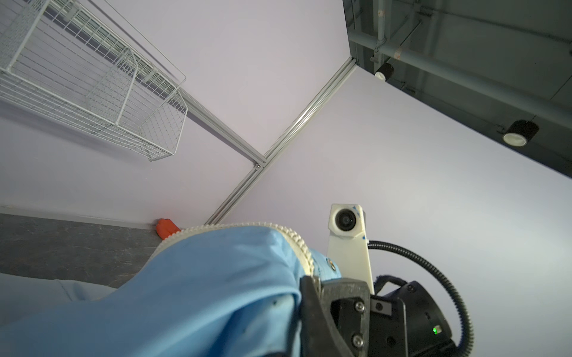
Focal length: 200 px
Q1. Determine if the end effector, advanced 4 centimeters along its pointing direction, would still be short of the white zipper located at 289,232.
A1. No

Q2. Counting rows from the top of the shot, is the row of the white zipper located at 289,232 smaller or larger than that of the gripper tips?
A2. Smaller

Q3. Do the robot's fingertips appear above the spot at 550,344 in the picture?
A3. Yes

